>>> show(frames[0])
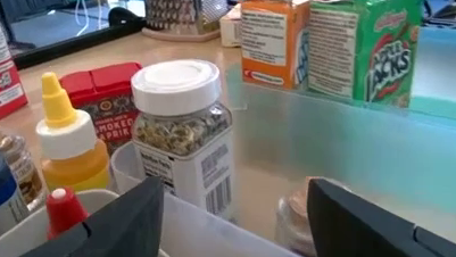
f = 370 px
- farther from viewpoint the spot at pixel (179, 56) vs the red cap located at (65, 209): the spot at pixel (179, 56)
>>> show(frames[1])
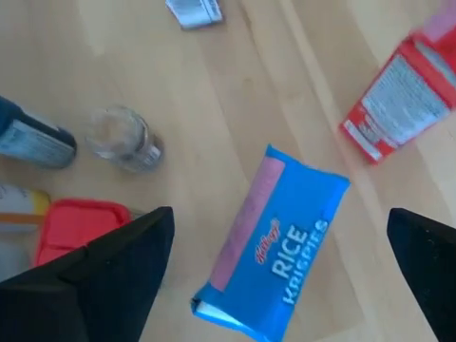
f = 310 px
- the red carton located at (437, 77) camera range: 12.8 centimeters
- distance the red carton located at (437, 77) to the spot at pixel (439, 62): 0.7 centimeters
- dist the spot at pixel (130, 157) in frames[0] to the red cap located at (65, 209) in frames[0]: 11.6 centimeters
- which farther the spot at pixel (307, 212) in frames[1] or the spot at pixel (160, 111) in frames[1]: the spot at pixel (160, 111) in frames[1]
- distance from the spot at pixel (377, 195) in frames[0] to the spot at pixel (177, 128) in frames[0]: 15.0 centimeters
